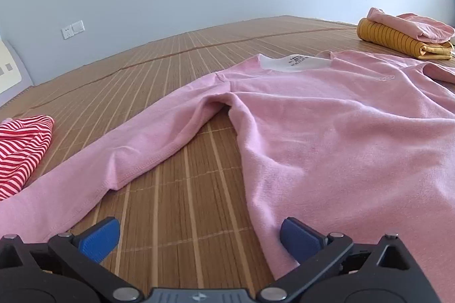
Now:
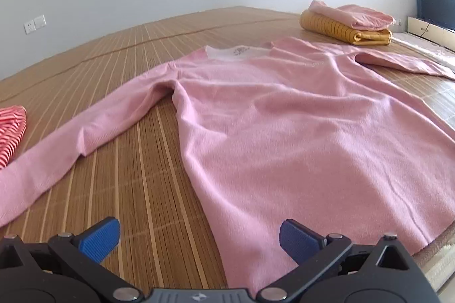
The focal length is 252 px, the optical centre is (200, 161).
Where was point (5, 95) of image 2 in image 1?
[38, 101]
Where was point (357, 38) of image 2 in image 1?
[422, 51]
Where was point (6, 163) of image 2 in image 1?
[21, 187]
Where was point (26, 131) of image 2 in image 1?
[49, 147]
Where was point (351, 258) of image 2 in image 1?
on the gripper
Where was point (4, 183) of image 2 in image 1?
[13, 215]
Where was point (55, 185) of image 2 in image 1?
[74, 227]
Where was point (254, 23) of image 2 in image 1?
[307, 32]
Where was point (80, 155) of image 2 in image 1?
[109, 190]
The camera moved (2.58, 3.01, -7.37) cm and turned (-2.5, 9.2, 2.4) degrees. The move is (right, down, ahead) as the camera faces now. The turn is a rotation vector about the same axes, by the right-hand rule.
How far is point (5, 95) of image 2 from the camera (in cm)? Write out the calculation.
Same point in image 1: (38, 101)
Lens distortion: too large to triangulate
Depth ≈ 81.8 cm
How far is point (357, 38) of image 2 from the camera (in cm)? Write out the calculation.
Same point in image 1: (422, 51)
Lens distortion: too large to triangulate
Depth ≈ 46.7 cm
